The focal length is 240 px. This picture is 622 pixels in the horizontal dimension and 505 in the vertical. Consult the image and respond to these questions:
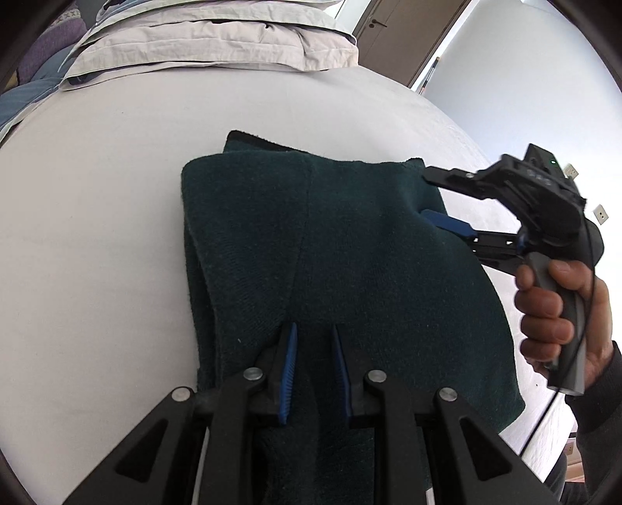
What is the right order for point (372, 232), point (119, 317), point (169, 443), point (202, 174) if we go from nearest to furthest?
point (169, 443), point (119, 317), point (202, 174), point (372, 232)

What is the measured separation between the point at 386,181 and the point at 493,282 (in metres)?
0.21

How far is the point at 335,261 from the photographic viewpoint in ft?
0.49

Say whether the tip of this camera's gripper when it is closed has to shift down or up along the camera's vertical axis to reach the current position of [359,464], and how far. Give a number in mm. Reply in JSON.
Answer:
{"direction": "down", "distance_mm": 75}

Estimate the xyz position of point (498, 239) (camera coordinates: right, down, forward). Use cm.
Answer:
(18.8, -2.9, 18.3)

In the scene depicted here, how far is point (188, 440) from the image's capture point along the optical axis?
0.05m

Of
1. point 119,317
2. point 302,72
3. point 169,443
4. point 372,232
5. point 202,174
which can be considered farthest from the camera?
point 302,72

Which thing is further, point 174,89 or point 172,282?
point 174,89

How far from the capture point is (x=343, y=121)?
0.32m

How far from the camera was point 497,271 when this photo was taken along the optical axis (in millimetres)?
270

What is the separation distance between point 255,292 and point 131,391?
90 millimetres

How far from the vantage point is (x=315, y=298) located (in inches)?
5.43

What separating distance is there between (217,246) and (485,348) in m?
0.22

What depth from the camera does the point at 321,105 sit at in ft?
1.09

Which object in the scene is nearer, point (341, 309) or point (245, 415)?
point (245, 415)

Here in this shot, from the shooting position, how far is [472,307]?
0.17 meters

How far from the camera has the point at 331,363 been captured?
0.12 metres

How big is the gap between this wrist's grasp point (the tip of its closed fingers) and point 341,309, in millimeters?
23

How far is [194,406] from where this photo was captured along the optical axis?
0.07 metres

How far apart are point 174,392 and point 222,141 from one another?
0.716 ft

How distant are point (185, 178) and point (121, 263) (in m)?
0.07

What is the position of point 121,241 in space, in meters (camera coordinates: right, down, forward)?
(-0.124, -0.017, 0.119)

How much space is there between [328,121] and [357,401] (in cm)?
34.8

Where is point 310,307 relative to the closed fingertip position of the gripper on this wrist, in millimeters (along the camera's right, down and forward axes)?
(0, -12, 4)

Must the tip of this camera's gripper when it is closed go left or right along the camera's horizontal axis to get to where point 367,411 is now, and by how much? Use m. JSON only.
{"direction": "right", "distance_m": 0.019}

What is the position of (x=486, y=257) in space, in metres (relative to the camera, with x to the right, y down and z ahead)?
(0.177, -0.011, 0.193)

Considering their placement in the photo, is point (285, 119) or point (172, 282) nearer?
point (172, 282)
